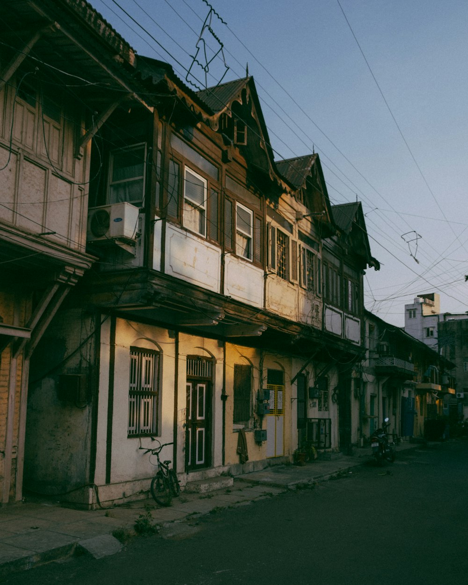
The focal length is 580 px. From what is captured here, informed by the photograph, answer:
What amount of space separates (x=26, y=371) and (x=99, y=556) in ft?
14.2

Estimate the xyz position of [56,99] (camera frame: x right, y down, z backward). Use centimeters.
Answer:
(-323, -351, -1052)

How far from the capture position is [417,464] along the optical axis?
21281mm

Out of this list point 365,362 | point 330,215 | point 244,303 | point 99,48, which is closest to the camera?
point 99,48

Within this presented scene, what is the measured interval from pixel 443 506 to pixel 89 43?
35.7 ft

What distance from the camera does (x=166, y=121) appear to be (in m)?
11.8

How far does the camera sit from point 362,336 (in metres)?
24.8

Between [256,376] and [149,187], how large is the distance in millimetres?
7977

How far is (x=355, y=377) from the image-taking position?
1041 inches

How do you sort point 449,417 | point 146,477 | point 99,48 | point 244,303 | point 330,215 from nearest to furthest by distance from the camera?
point 99,48 → point 146,477 → point 244,303 → point 330,215 → point 449,417

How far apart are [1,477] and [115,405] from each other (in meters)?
2.37

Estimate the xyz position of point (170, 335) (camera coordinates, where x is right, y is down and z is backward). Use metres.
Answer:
(-1.45, 0.98, -13.27)

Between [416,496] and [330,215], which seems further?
[330,215]

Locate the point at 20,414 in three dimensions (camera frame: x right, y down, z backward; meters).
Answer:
(-3.90, 2.24, -10.60)

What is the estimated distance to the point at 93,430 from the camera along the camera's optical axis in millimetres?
10867

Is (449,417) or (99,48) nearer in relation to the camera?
(99,48)

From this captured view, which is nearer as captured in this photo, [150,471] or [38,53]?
[38,53]

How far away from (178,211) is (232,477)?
7.10 meters

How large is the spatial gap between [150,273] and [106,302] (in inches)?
45.4

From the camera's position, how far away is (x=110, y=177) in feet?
39.0

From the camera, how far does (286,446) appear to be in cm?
1886

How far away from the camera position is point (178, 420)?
43.9 ft

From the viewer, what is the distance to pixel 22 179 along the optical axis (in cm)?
948
